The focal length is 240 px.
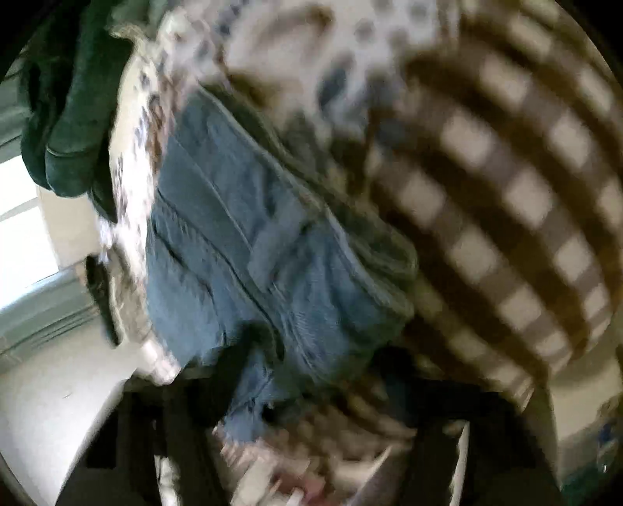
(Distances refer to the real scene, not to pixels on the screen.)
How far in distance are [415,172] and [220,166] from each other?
4.22 inches

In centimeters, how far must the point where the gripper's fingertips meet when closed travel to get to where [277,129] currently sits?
12.4

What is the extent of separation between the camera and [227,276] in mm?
151

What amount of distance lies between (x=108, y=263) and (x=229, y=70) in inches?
30.69

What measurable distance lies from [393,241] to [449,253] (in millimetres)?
29

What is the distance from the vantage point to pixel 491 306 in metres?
0.094

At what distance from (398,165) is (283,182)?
0.057 metres

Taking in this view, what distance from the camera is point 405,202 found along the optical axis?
108mm

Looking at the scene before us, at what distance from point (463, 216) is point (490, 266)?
0.027m

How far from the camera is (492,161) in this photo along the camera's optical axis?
0.246 ft

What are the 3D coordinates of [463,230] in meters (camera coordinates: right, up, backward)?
(0.072, 0.015, -0.094)

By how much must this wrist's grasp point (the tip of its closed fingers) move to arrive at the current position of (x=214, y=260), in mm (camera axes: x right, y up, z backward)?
(-64, 38, -25)

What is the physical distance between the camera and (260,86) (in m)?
0.133

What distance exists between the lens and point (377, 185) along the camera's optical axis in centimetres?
11.4

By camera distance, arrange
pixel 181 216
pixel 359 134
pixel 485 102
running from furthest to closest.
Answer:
pixel 181 216
pixel 359 134
pixel 485 102

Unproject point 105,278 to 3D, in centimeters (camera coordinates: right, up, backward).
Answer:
(-67.1, -5.3, -58.7)

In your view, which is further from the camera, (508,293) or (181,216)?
(181,216)

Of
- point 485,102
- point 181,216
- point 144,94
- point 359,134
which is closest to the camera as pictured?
point 485,102

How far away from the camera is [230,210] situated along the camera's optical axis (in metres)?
0.134

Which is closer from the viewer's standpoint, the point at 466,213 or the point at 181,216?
the point at 466,213

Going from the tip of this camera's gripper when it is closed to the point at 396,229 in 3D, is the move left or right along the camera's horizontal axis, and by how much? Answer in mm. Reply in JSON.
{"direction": "right", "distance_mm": 43}

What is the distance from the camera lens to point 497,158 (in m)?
0.073

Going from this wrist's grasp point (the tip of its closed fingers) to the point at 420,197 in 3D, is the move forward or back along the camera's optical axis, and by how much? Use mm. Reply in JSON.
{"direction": "back", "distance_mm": 27}

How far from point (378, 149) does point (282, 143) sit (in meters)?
0.063

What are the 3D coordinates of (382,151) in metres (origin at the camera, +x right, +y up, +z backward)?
(0.036, 0.054, -0.105)

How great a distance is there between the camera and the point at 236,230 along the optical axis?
0.136m
